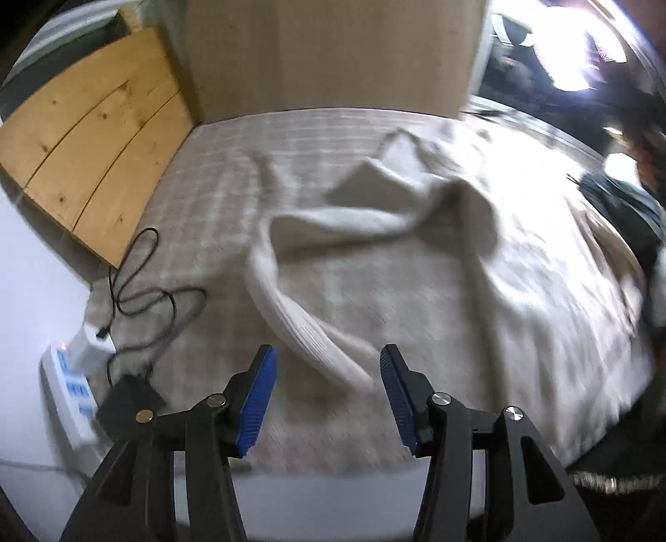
Guess how far the spot at pixel <401, 88> is from the lens. Answer in m.
0.398m

How far off is the spot at pixel <409, 138> from whoever took this picture? Answer in m.
0.374m

What depth does the camera see the spot at pixel <339, 120> at? Answer in m.
0.384m

How far back from the lens is the spot at pixel <279, 125>? Answer in m.
0.375m

What's the distance to the spot at pixel <239, 134> from the camera position? Answer in m.
0.369m

